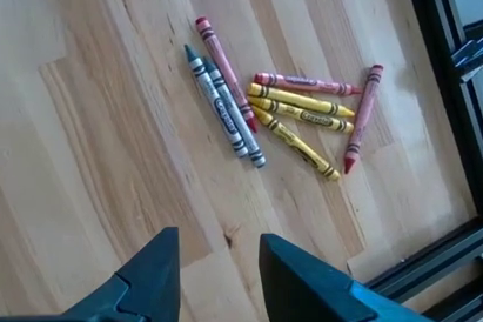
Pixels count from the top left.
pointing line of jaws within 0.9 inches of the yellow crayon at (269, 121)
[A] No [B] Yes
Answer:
[A] No
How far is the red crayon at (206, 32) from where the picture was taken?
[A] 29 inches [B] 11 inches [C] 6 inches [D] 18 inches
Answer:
[B] 11 inches
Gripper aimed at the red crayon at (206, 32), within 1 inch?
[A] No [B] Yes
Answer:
[A] No
